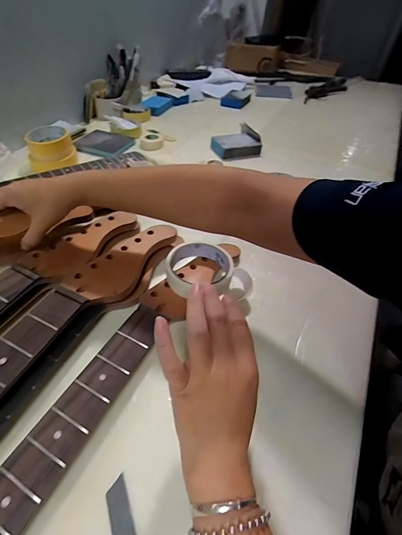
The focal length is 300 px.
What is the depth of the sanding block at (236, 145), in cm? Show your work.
Endpoints: (211, 149), (261, 143)
Real span ≈ 11.5 cm
Apparent span = sqrt((261 - 211)^2 + (149 - 143)^2) = 50 px
Depth = focal length * real span / apparent span = 300 * 11.5 / 50 = 69.0 cm
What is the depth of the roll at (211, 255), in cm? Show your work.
Endpoints: (165, 270), (234, 270)
Real span ≈ 9.3 cm
Apparent span = 234 - 165 = 69 px
Depth = focal length * real span / apparent span = 300 * 9.3 / 69 = 40.4 cm
